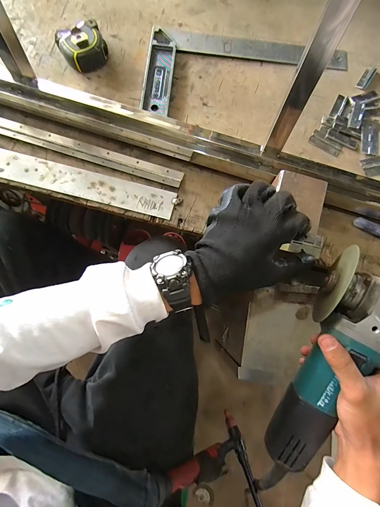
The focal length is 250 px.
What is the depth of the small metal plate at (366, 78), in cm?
44.5
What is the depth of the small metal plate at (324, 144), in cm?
41.7
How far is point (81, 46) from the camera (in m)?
0.409
